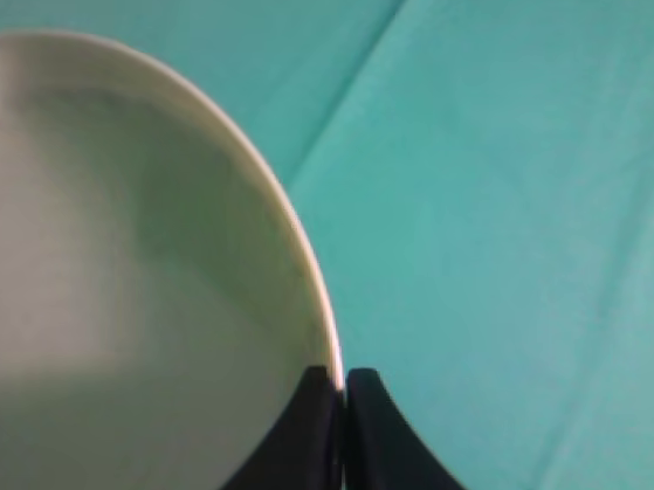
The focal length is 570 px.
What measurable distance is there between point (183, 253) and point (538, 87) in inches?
8.21

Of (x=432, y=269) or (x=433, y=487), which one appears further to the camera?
(x=432, y=269)

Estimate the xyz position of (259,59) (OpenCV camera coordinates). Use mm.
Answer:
(-30, -81, 251)

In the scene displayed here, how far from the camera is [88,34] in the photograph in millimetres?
240

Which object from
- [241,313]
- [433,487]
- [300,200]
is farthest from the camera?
[300,200]

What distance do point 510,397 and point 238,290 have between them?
0.18 meters

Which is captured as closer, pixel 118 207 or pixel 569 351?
pixel 118 207

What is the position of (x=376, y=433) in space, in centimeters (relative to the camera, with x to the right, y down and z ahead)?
(0.8, 2.9, 8.8)

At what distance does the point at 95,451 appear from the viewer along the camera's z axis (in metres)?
0.14

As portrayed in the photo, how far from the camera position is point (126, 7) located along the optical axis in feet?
0.80

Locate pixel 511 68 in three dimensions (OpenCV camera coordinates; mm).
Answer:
(88, -84, 272)

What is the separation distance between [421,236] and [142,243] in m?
0.15

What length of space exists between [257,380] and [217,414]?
0.48 inches

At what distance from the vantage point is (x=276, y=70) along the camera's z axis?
0.827 feet

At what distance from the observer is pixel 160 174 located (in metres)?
0.14

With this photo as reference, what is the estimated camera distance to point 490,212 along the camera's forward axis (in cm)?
26.8

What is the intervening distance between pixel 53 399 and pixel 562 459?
228mm

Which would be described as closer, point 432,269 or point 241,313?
point 241,313

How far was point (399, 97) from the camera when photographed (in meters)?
0.26

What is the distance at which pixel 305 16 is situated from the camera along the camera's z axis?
0.26m

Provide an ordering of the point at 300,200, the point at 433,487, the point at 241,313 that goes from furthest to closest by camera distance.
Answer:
the point at 300,200, the point at 241,313, the point at 433,487

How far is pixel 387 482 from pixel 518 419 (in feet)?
0.70

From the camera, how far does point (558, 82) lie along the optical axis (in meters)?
0.28
